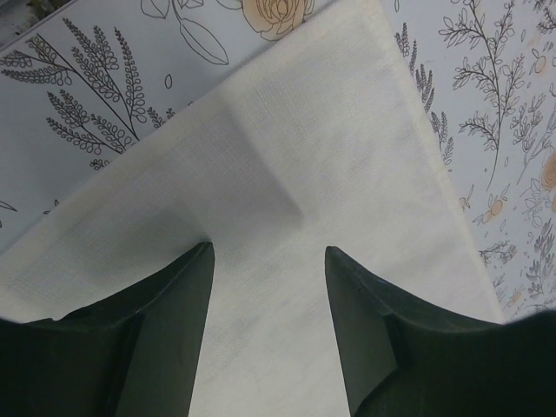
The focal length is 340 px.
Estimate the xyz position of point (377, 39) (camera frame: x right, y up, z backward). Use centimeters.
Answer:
(4.6, 7.4, -14.5)

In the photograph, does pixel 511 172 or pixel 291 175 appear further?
pixel 511 172

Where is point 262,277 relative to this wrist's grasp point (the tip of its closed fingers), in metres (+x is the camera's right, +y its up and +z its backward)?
(-0.003, -0.015, -0.024)

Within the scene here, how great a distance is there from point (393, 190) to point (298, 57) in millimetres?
92

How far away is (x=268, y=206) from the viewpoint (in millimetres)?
156

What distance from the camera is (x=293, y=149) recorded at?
150 millimetres

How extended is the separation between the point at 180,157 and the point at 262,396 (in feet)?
0.545

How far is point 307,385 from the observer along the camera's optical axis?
0.764ft

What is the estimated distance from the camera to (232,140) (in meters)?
0.136

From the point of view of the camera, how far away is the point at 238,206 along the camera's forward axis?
0.150 m

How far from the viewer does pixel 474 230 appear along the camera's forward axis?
0.239m

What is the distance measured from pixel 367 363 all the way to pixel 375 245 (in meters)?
0.121

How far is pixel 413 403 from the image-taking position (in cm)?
6.5

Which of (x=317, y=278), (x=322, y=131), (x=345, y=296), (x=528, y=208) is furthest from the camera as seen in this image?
(x=528, y=208)

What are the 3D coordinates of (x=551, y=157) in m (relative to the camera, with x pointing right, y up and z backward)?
(0.202, 0.039, -0.243)

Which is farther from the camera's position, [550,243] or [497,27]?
[550,243]

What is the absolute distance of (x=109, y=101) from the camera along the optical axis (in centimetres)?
11.3

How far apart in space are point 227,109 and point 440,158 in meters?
0.130

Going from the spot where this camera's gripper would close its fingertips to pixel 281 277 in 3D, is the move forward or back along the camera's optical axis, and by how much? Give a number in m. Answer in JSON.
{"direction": "forward", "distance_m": 0.029}

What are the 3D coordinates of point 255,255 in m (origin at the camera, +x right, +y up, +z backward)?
(-0.007, -0.021, -0.166)

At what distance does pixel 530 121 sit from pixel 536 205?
83mm

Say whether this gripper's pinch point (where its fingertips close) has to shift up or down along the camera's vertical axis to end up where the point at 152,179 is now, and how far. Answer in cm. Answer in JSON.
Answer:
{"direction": "up", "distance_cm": 3.0}

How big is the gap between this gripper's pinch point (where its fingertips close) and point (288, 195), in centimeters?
2.9

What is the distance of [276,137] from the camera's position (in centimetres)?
14.4

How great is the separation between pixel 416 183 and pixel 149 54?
0.496 feet

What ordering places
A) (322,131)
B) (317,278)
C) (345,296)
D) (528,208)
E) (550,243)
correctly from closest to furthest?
(345,296)
(322,131)
(317,278)
(528,208)
(550,243)

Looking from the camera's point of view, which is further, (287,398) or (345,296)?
(287,398)
